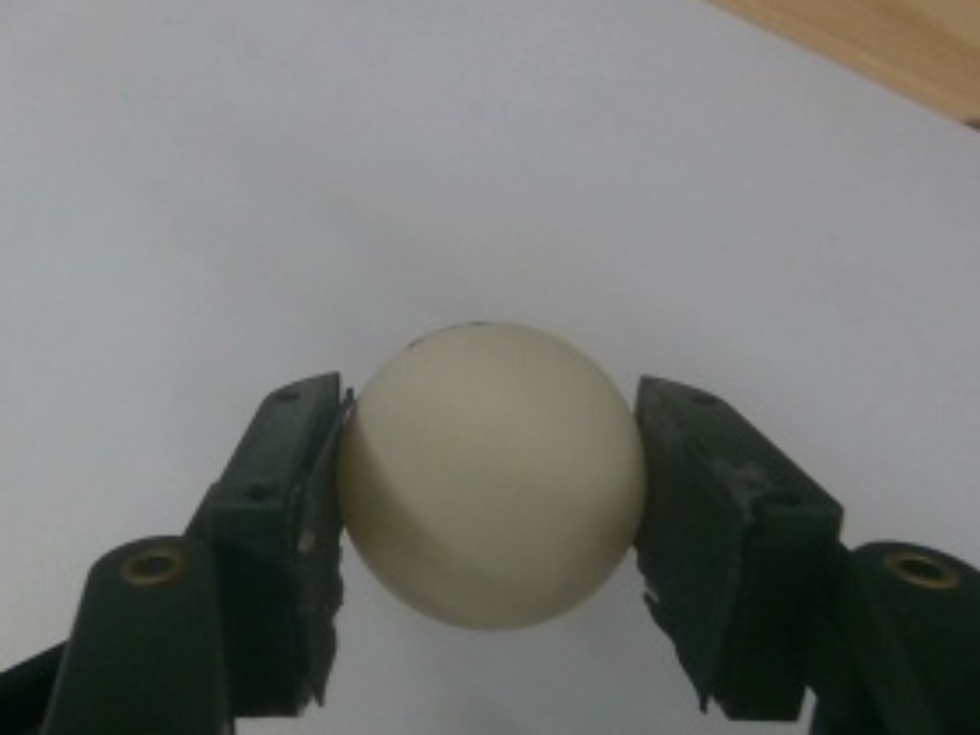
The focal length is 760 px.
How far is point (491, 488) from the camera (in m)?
0.09
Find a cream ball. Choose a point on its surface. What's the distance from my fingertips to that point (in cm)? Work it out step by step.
Where the fingertips would meet: at (472, 442), depth ≈ 11.2 cm
Cream ball: at (488, 474), depth ≈ 8.8 cm
Forward = object depth − fingertip depth = 8.8 − 11.2 = -2.4 cm
Right of the fingertips ≈ 0.0 cm
Down from the fingertips ≈ 0.2 cm
Total distance = √(forward² + right² + down²) = √((-2.4)² + 0.0² + 0.2²) = 2.4 cm
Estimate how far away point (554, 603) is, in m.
0.09
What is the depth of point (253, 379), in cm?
21.3
